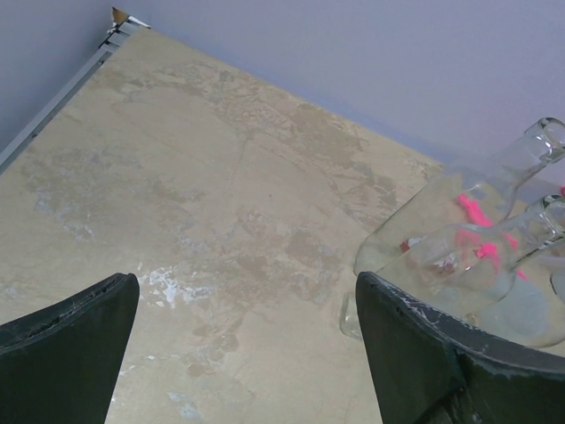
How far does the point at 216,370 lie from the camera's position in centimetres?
37.2

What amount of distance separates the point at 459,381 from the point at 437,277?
0.267 m

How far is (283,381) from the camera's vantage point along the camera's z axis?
15.17 inches

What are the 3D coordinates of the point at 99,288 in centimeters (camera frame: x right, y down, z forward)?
(-5.8, 2.4, 11.8)

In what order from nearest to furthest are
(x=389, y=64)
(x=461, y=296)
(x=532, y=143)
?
(x=532, y=143)
(x=461, y=296)
(x=389, y=64)

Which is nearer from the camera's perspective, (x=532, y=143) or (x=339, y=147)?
(x=532, y=143)

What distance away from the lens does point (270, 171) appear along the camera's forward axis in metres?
0.503

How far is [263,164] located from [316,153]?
0.082m

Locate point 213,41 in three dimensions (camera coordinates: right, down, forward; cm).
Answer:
(-10.2, -25.1, 56.0)

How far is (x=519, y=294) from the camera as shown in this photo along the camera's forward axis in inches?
20.45

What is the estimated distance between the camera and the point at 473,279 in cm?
28.6

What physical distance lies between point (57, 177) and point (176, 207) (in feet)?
0.446

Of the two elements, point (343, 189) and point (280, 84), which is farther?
point (280, 84)

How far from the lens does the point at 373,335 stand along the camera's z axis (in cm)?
12.5

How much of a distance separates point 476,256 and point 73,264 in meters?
0.368

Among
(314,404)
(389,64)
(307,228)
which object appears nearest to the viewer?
(314,404)

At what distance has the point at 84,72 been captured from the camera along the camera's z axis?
518mm

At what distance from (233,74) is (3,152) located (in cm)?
31.9

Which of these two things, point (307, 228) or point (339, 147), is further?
point (339, 147)

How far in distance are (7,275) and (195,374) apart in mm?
207

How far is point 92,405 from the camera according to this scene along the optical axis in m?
0.105

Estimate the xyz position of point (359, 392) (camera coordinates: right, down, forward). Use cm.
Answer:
(8.0, 19.0, 40.2)

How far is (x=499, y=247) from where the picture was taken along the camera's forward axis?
0.841 ft
